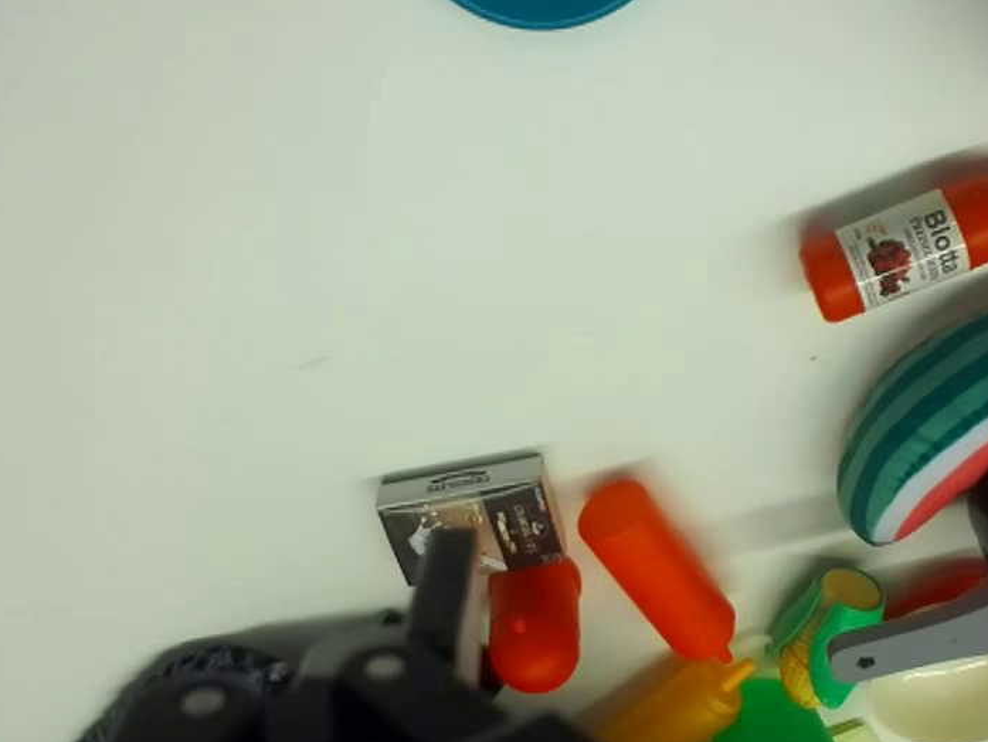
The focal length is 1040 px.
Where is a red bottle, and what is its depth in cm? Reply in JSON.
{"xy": [936, 236], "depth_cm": 36.2}
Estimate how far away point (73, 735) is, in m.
0.586
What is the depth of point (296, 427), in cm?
45.3
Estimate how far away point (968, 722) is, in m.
0.498
